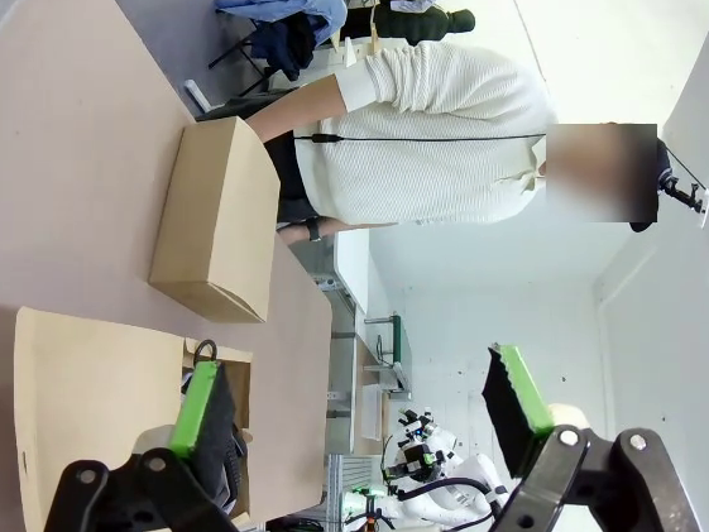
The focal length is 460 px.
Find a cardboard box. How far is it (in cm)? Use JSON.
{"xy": [214, 253], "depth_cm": 52.5}
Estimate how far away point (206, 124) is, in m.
0.610
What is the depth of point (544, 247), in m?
3.366
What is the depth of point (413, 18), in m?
2.705
